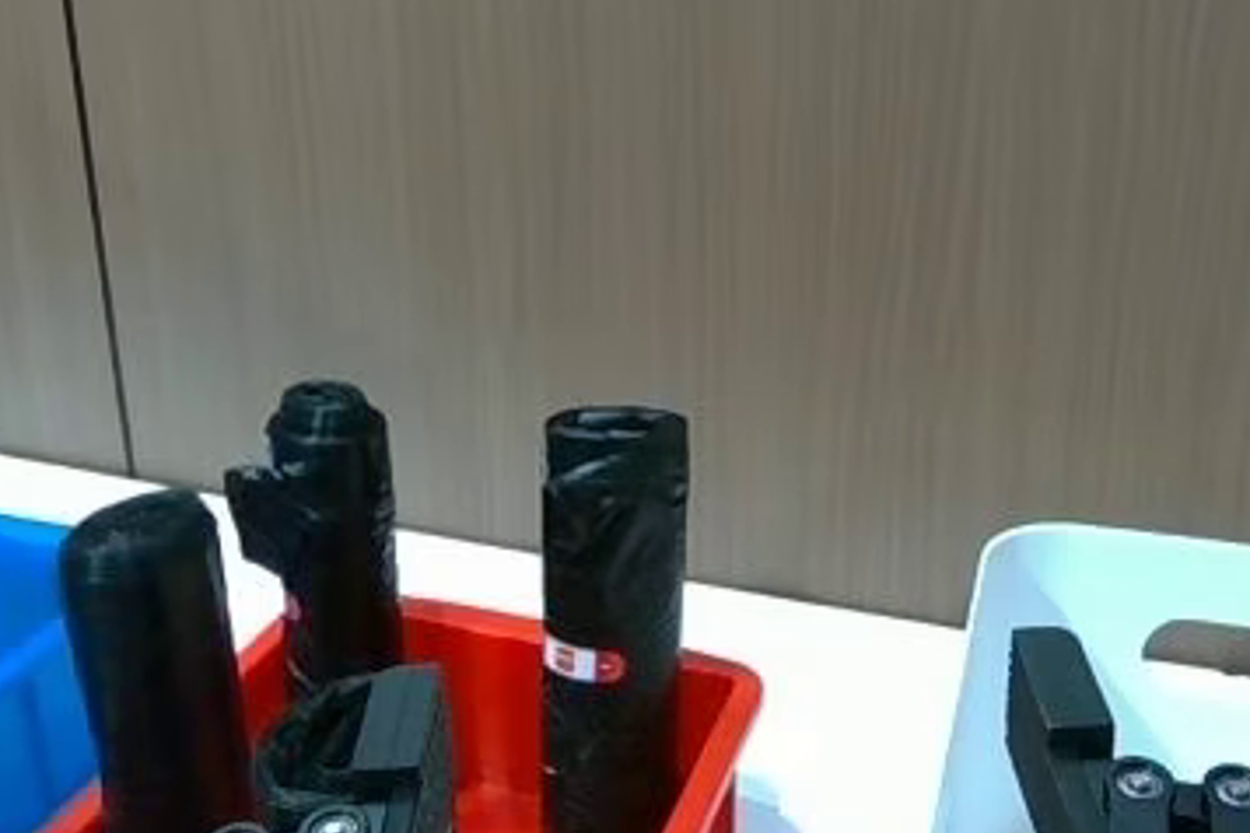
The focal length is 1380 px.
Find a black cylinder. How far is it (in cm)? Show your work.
Pixel: (614, 484)
Edges: (544, 658), (677, 658)
Span in the image = 677 − 544 = 133 px
Physical span ≈ 4.2 cm
Distance = focal length × physical span ÷ span in the image = 1380 × 4.2 ÷ 133 = 43.6 cm
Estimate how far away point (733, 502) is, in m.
0.633
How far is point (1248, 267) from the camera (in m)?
0.528
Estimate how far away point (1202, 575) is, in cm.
45.5
